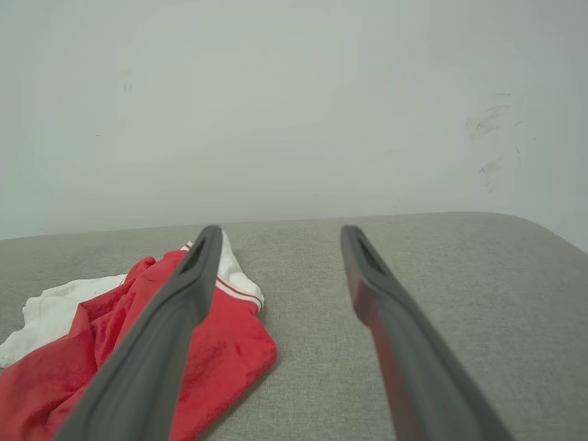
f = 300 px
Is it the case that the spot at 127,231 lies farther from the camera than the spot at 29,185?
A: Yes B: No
B
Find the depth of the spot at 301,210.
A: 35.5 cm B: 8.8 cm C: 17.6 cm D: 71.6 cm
D
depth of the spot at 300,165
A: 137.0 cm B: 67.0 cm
B
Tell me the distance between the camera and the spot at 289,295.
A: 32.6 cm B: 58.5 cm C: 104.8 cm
A
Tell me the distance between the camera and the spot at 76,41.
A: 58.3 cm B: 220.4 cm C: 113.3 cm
A
